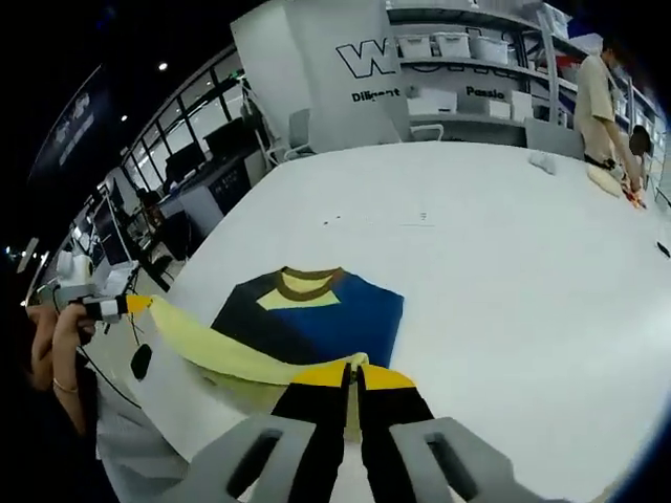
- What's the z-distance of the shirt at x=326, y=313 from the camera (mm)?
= 337
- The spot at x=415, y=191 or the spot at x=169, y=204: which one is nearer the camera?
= spot at x=415, y=191
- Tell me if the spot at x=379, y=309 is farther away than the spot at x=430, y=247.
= no
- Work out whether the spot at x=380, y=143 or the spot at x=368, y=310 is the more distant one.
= spot at x=380, y=143
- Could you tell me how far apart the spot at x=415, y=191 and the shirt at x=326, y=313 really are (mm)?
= 394
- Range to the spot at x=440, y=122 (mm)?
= 1504
